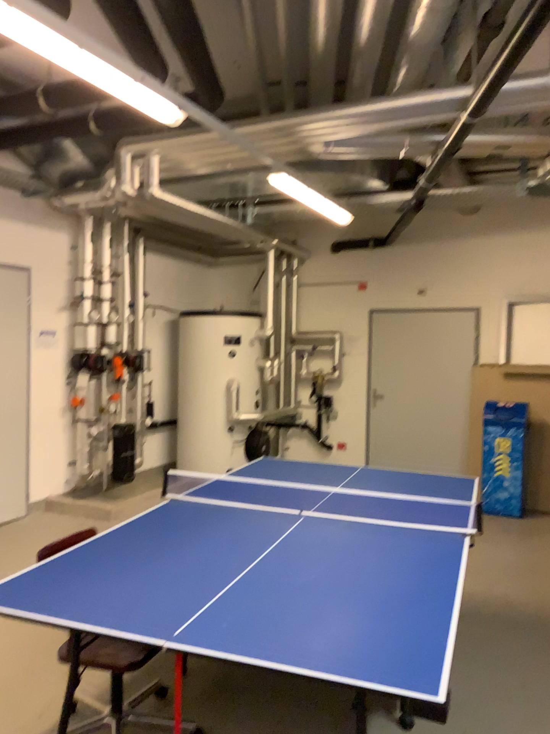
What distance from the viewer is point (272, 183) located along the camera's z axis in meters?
4.45

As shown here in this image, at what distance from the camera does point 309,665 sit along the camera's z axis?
1.58 metres

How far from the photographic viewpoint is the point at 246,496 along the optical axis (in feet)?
10.1

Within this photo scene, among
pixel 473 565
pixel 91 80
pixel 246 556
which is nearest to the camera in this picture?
pixel 246 556

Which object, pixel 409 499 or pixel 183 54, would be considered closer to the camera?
pixel 409 499

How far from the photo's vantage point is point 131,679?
2865mm

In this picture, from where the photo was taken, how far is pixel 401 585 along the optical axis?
2.13m

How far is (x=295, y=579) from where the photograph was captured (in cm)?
220

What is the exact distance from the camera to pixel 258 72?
14.3 ft

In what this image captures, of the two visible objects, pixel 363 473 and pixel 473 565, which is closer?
pixel 363 473

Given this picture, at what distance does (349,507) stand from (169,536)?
861 mm

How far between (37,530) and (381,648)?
12.8 feet

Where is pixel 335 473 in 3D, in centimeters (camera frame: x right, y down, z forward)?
(31, 57, 309)

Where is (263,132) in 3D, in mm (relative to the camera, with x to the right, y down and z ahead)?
(-66, -1453, 3930)

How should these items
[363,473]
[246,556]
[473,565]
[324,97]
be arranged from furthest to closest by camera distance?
[473,565]
[324,97]
[363,473]
[246,556]

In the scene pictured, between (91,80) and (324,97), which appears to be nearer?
(91,80)

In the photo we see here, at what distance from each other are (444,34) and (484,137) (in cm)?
94

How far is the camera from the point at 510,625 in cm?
352

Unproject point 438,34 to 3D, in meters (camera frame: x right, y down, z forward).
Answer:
(0.92, -1.81, 3.43)

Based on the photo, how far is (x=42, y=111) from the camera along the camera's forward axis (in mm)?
3902

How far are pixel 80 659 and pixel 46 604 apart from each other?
2.68 feet

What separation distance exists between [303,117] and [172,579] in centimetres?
297

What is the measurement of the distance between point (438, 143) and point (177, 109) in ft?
6.15
